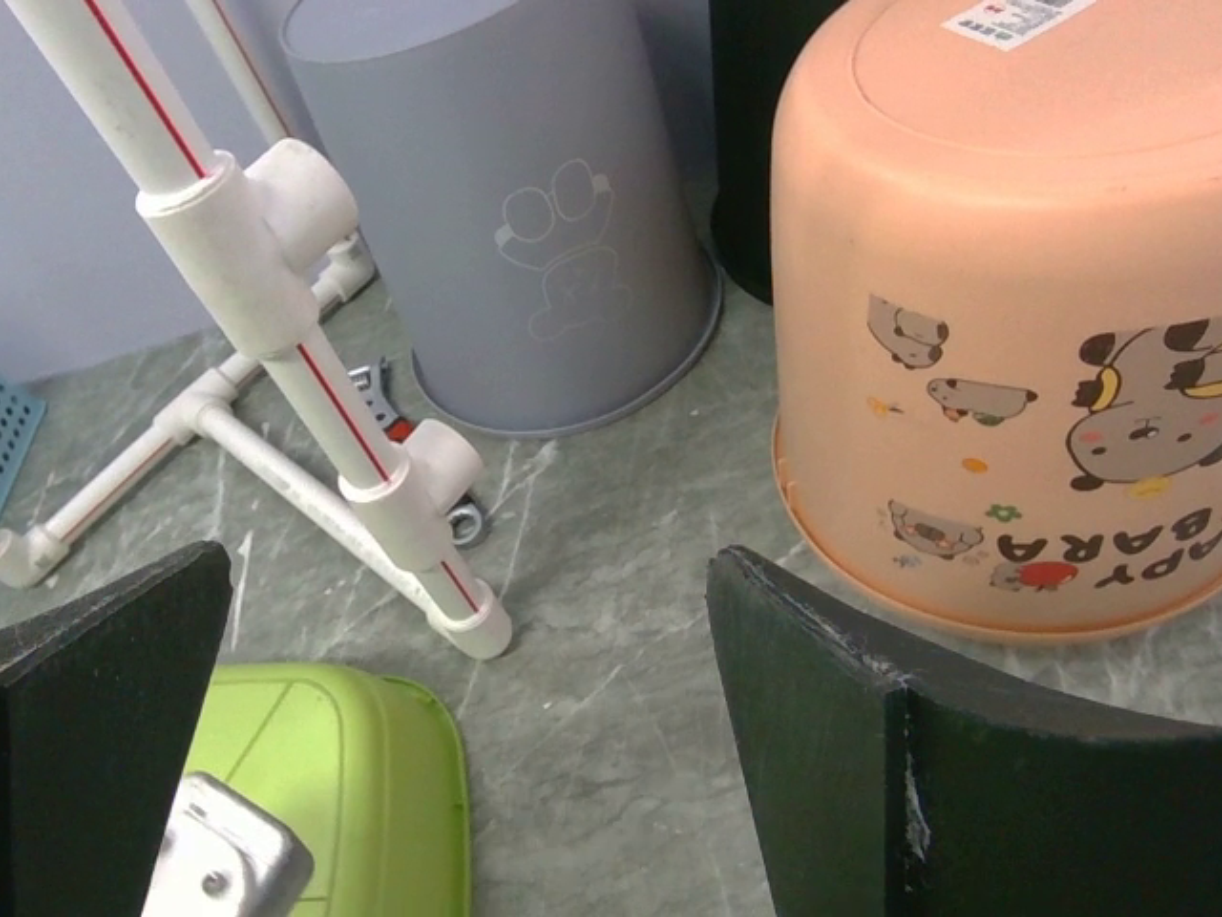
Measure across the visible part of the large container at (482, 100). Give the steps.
Real size: about 19.1 cm
Edge pixels: (368, 239), (666, 144)
Size in pixels = sqrt((666 - 368)^2 + (239 - 144)^2) = 313 px
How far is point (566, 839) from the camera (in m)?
0.412
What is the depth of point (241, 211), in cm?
25.4
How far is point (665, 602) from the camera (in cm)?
47.6
